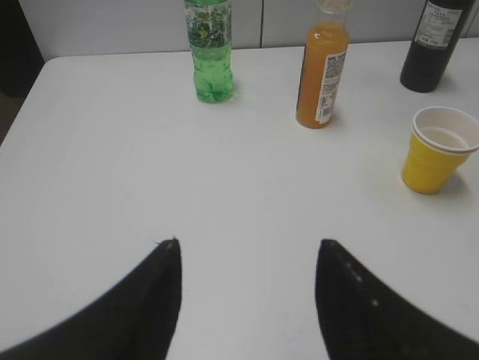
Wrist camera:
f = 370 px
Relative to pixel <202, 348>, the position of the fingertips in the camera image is higher.
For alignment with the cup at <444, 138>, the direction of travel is right.
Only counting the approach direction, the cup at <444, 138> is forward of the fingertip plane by 298 mm.
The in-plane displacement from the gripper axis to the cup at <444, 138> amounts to 222 mm right and 40 mm down.
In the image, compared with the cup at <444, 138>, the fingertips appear lower.
